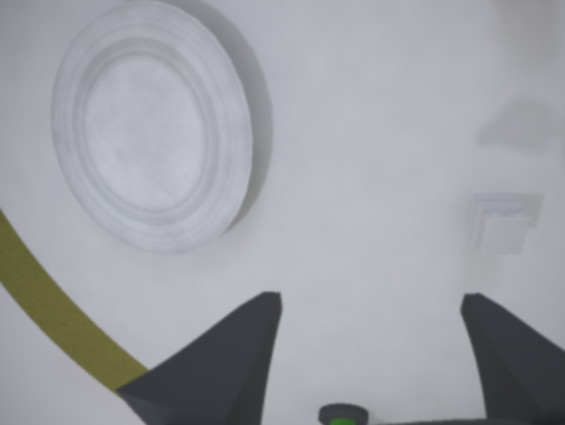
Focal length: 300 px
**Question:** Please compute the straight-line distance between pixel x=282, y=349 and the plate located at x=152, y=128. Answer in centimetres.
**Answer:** About 30.5 cm

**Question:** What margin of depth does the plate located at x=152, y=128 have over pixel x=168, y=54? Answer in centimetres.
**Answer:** About 4.1 cm

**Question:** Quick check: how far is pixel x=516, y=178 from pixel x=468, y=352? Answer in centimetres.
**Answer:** About 24.5 cm

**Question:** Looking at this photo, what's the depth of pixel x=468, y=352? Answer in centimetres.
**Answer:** About 30.7 cm

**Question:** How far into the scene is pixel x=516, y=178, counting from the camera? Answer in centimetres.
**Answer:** About 19.7 cm

